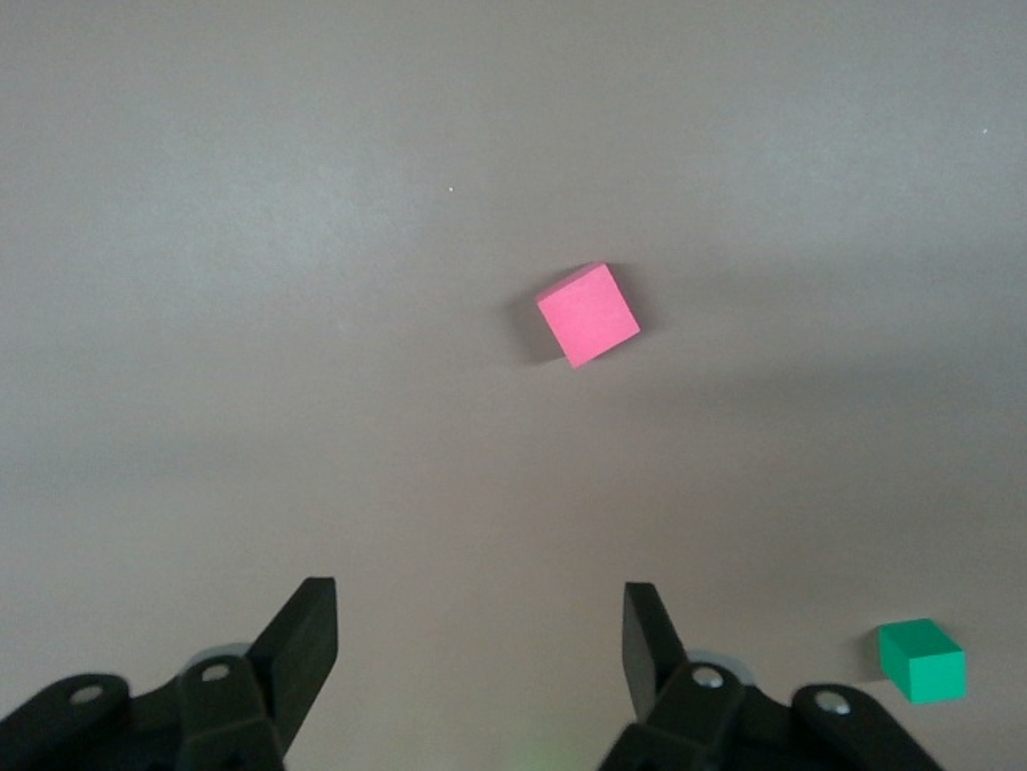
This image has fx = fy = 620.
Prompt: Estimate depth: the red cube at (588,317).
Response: ~0.472 metres

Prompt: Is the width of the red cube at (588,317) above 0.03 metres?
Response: yes

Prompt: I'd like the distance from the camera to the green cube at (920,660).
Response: ~0.554 metres

